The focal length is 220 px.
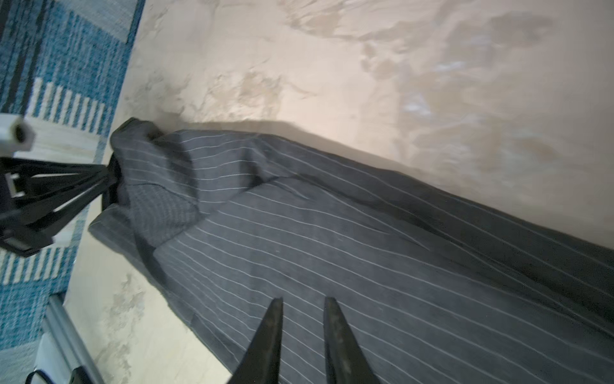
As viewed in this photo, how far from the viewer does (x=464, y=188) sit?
0.155 meters

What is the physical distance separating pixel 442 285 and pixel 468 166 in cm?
8.1

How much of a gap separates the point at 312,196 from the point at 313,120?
8.3 centimetres

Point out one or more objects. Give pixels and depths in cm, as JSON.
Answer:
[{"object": "pinstriped shirt", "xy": [332, 249], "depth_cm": 16.9}]

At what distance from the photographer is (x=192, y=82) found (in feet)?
1.088

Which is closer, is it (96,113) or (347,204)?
(347,204)

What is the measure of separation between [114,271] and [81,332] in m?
0.150

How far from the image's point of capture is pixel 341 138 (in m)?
0.204

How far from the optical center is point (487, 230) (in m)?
0.132

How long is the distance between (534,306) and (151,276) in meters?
0.361

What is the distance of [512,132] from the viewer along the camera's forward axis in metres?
0.146

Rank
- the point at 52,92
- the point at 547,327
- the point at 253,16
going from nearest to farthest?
the point at 547,327
the point at 253,16
the point at 52,92

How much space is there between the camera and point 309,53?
0.766 ft

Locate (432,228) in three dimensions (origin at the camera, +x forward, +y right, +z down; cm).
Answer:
(14.8, 8.8, 2.5)

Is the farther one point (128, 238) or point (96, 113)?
point (96, 113)

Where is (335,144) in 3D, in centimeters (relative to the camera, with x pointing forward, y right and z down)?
(20.6, 3.1, -4.0)

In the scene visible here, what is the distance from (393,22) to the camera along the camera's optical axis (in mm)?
194

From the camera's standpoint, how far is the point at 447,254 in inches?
5.48
